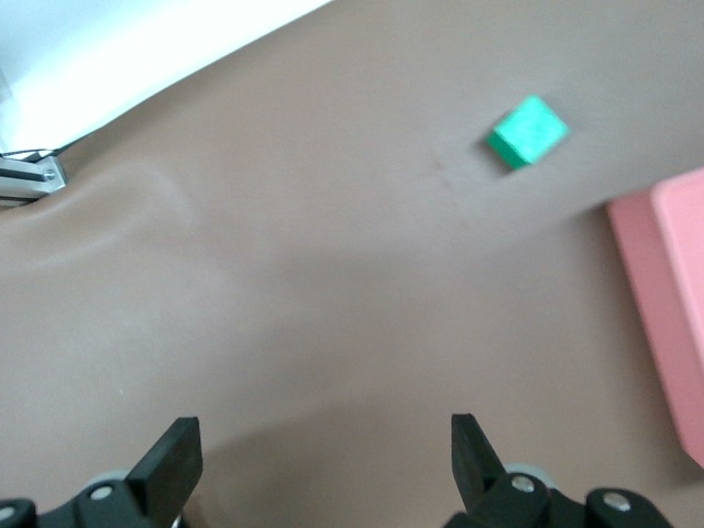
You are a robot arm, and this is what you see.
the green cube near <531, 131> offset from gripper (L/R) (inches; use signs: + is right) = 7.2
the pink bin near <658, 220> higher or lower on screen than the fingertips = higher
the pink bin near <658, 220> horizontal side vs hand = right
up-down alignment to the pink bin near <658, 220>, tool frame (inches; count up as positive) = 3.0
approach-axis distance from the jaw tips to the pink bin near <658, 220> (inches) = 8.1
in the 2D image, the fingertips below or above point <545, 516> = above
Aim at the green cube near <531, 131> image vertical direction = up
